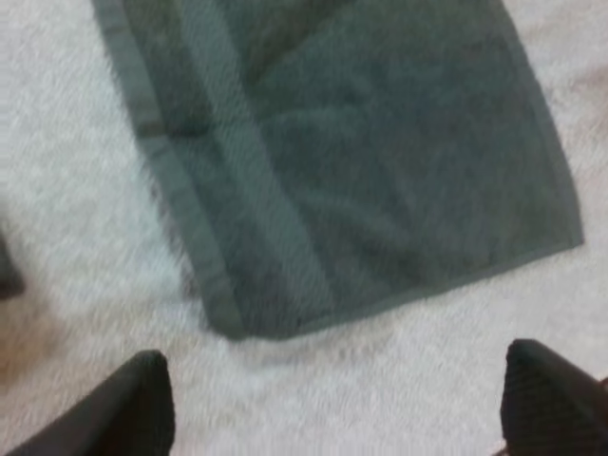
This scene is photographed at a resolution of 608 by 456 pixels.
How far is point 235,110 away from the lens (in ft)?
1.164

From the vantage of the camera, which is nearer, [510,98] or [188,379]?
[188,379]

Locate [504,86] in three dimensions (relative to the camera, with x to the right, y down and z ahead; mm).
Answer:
(137, -111, 428)

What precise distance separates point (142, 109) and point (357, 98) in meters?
0.138

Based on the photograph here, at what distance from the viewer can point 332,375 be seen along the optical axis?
0.342 metres

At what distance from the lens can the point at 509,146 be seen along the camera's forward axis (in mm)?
419

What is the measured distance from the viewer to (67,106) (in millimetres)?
323

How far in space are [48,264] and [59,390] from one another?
0.212ft

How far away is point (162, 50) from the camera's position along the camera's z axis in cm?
34.8

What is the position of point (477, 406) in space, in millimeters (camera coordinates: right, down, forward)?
(101, 106, 369)

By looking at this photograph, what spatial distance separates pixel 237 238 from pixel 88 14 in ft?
0.511

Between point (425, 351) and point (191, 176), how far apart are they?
0.179m

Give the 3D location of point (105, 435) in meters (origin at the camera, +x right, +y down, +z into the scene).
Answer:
(-0.026, 0.024, 0.071)

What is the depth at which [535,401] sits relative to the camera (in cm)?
8.8

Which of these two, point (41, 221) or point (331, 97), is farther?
point (331, 97)

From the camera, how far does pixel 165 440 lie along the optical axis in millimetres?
95

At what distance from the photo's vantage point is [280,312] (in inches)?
13.27

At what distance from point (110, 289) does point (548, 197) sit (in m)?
0.304

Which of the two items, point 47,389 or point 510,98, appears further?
point 510,98

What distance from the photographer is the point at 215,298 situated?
326mm

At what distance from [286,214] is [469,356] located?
5.90 inches
